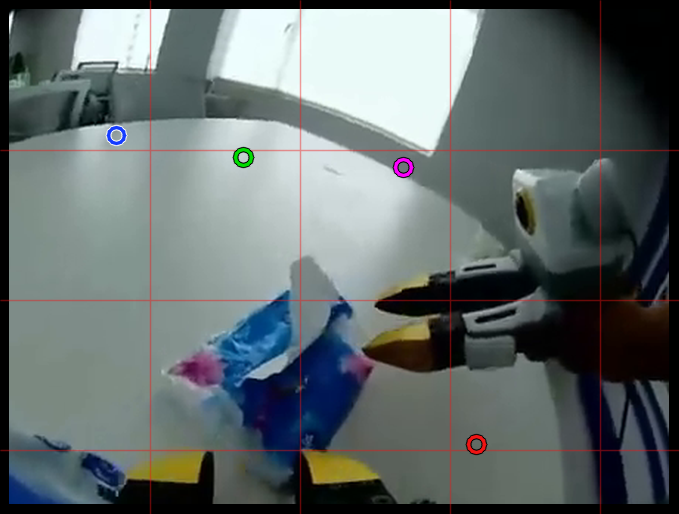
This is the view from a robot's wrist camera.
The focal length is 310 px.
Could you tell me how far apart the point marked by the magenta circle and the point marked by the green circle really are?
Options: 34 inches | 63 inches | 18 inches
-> 63 inches
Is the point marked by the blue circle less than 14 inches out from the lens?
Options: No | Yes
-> No
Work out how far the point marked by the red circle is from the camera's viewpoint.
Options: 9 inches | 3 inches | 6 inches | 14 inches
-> 9 inches
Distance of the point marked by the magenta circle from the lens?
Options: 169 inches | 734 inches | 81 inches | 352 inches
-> 81 inches
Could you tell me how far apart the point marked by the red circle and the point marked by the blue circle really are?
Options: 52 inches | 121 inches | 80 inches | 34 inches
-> 34 inches
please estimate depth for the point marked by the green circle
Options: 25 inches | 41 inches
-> 25 inches
